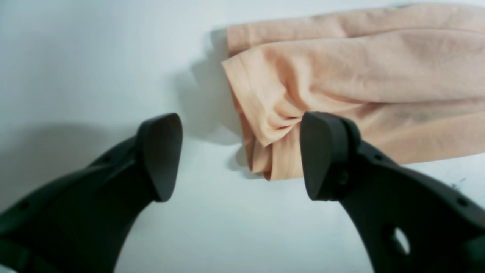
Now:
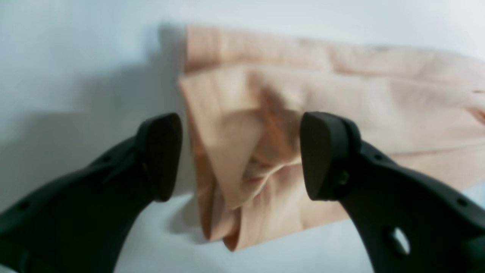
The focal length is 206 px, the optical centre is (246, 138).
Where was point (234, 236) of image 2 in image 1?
[269, 170]
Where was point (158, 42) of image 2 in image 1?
[211, 43]
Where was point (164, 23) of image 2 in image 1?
[213, 29]
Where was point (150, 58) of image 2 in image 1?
[207, 55]
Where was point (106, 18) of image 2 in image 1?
[179, 35]
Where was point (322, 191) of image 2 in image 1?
on the gripper
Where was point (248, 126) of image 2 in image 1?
[270, 86]
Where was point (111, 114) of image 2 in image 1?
[188, 94]
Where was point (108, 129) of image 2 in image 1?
[187, 103]
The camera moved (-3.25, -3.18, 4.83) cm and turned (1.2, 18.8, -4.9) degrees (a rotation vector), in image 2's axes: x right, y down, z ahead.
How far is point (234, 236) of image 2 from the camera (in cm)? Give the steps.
Match in image 1: (269, 170)
Lens distortion: small
Corrected for the turn = (269, 170) rotated by (-1.2, -18.8, 4.9) degrees = (198, 174)
Disparity in y = 174 - 236 = -62 px
Pixels from centre = 174 - 138 = 36 px
Depth = (focal length · move down - pixels from centre · move ahead) / disparity = (206 · (-3.18) - 36 · 4.83) / (-62) = (-655.08 - 173.88) / (-62) = -828.96 / (-62) = 13.4 cm
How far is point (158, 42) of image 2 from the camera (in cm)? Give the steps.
Match in image 1: (211, 43)
Lens distortion: small
Corrected for the turn = (211, 43) rotated by (-1.2, -18.8, 4.9) degrees = (145, 32)
Disparity in x = 145 - 158 = -13 px
Pixels from centre = 145 - 246 = -101 px
Depth = (focal length · move right - pixels from centre · move ahead) / disparity = (206 · (-3.25) - (-101) · 4.83) / (-13) = (-669.5 - (-487.83)) / (-13) = -181.67 / (-13) = 14.0 cm
